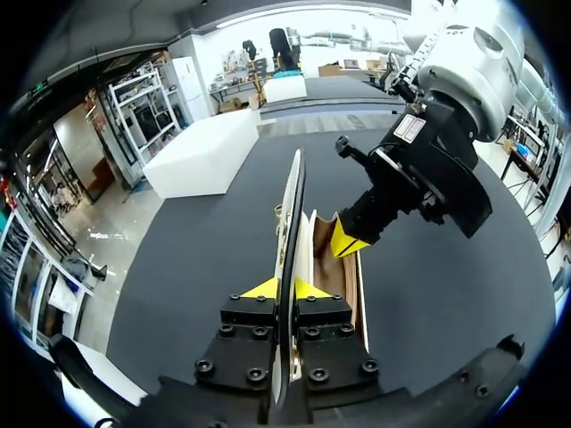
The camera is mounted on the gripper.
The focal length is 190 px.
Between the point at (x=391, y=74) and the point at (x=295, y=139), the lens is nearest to the point at (x=295, y=139).
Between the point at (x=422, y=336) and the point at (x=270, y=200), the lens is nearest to the point at (x=422, y=336).
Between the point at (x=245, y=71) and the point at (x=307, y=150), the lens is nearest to the point at (x=307, y=150).
